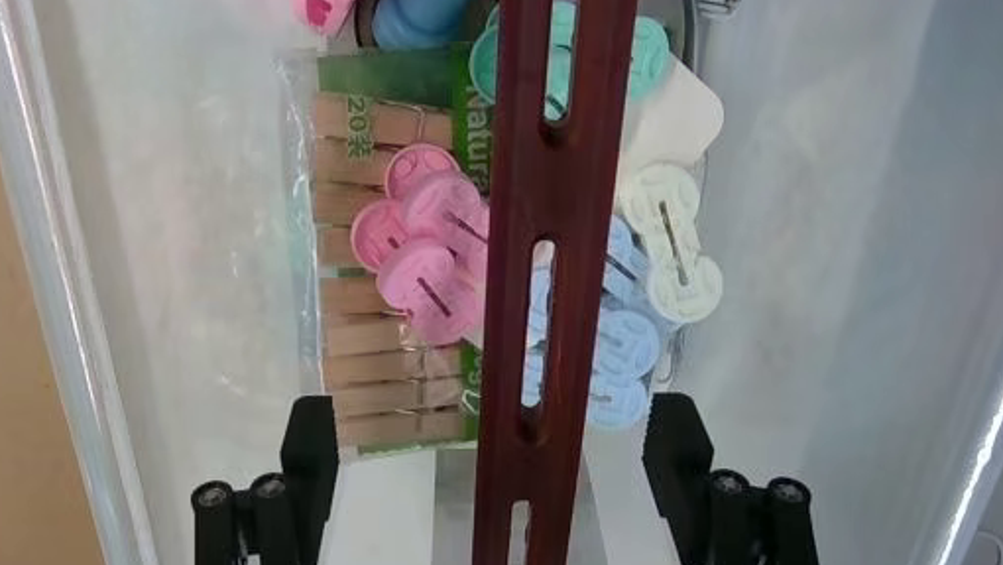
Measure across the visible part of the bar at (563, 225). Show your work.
Physical size ≈ 1.6 cm
Endpoints: (491, 221), (607, 229)
Size in pixels = √((607 - 491)² + (229 - 221)²) = 116 px
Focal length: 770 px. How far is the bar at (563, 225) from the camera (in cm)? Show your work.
Depth = focal length · physical size / size in pixels = 770 · 1.6 / 116 = 10.6 cm
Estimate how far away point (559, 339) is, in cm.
11.8
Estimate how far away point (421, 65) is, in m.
0.231
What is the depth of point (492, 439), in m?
0.128
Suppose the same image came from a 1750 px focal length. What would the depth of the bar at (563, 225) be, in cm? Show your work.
Depth = focal length · physical size / size in pixels = 1750 · 1.6 / 116 = 24.1 cm
